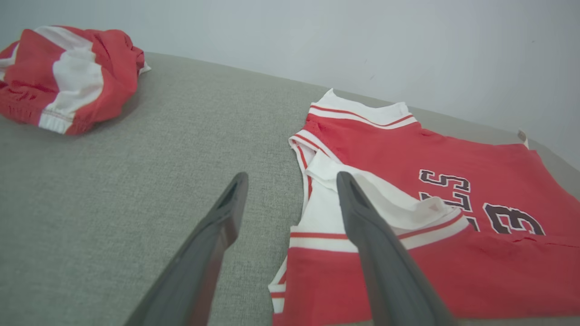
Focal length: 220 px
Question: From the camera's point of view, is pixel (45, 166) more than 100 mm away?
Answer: yes

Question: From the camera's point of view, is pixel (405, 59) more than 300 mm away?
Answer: yes

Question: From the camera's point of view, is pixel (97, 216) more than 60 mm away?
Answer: yes

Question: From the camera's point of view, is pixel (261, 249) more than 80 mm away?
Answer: yes

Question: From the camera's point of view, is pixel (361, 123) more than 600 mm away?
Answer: no

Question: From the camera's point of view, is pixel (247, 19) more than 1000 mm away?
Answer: no

